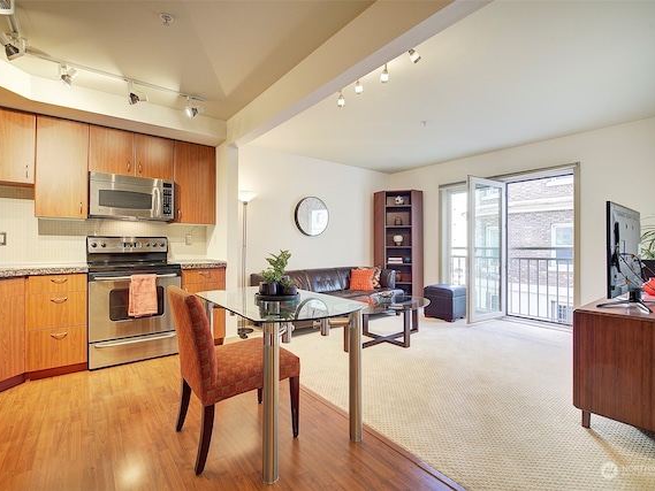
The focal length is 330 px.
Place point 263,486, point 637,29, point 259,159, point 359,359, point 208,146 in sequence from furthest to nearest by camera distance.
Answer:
point 259,159
point 208,146
point 637,29
point 359,359
point 263,486

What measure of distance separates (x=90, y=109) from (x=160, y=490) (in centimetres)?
300

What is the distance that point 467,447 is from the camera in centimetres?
185

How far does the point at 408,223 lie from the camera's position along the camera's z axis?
5994mm

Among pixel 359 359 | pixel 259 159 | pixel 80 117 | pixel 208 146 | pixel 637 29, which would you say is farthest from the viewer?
pixel 259 159

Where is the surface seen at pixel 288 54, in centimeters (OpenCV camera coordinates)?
(-29, -140, 238)

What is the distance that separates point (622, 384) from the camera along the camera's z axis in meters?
1.96

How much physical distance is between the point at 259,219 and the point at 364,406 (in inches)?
122

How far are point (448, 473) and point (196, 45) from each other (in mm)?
3014

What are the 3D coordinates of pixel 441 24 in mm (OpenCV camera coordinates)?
(585, -1140, 1704)

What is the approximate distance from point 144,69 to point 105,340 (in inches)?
93.9

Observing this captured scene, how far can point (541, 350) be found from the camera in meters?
3.63

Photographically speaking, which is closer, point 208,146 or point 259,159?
point 208,146

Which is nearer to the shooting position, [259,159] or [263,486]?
[263,486]

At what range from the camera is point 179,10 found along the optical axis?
192 cm

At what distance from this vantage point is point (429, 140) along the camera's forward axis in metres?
4.55

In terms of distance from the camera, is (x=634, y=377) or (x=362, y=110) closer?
(x=634, y=377)

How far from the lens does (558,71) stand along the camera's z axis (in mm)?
2772

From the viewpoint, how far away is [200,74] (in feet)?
8.61

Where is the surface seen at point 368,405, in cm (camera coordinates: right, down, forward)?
(29, 113, 233)

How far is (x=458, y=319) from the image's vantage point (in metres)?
5.02

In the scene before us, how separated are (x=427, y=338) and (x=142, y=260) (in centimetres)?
339

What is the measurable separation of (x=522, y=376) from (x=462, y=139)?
305 centimetres
